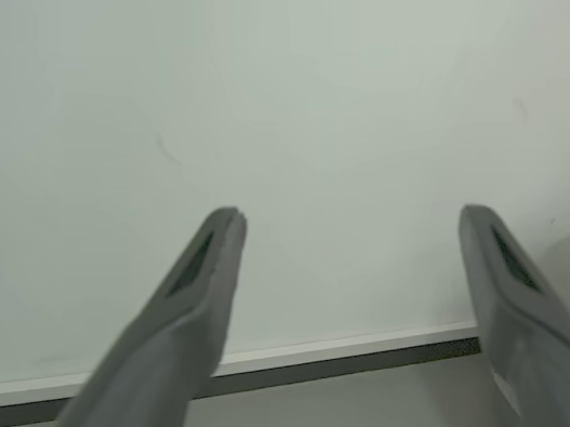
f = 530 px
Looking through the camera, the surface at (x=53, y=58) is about 0.475 meters away.
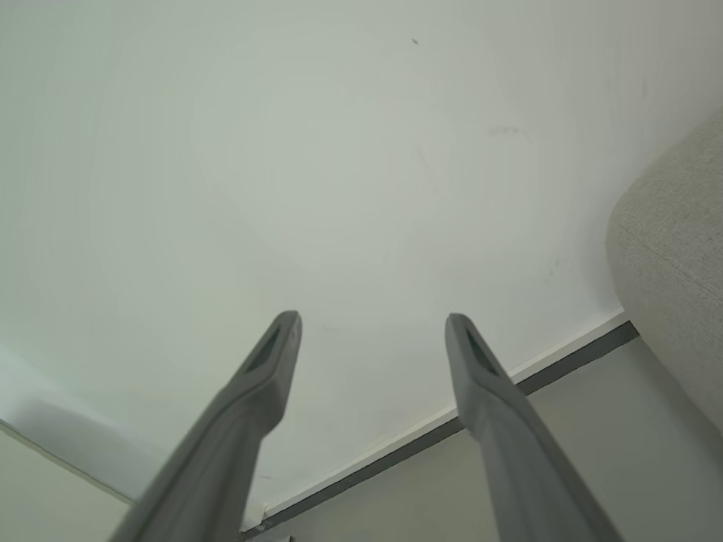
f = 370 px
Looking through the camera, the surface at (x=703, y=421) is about 0.447 meters away.
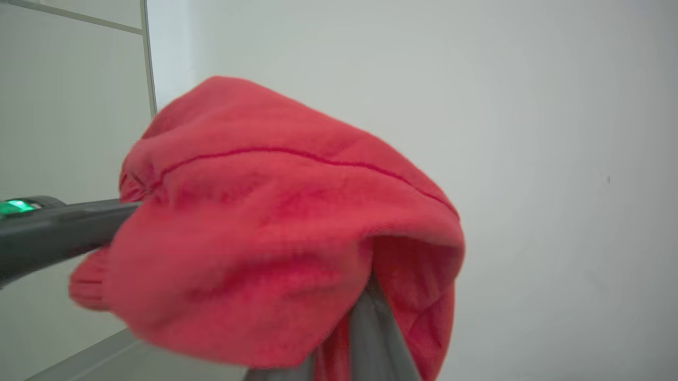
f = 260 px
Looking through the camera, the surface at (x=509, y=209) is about 0.433 meters away.
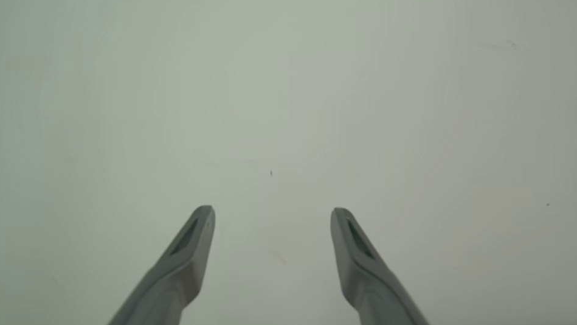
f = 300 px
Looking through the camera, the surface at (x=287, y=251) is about 0.551 meters away.
